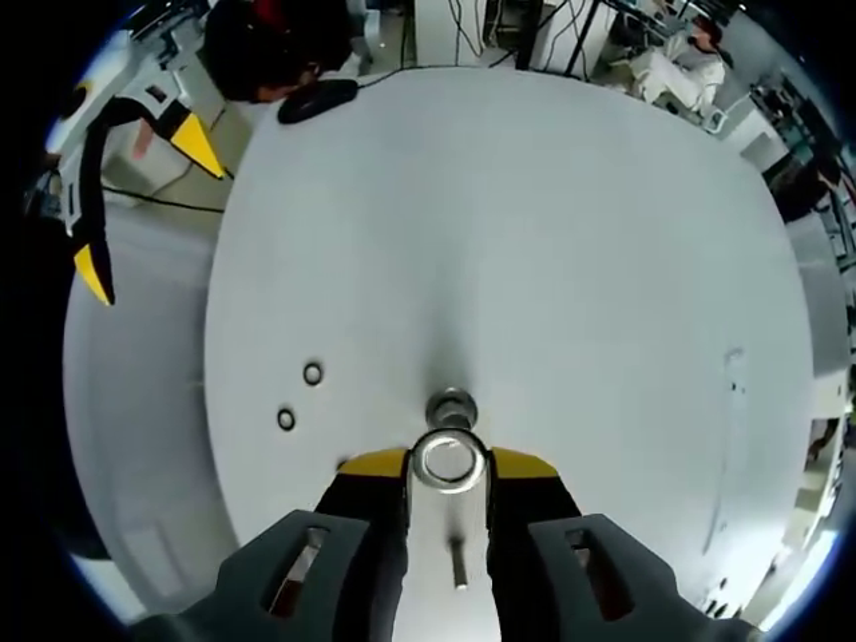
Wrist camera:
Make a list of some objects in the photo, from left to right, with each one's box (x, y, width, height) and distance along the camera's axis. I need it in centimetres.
small black ring: [277, 407, 19, 25]; 19.7 cm
metal cylinder: [425, 388, 52, 43]; 15.3 cm

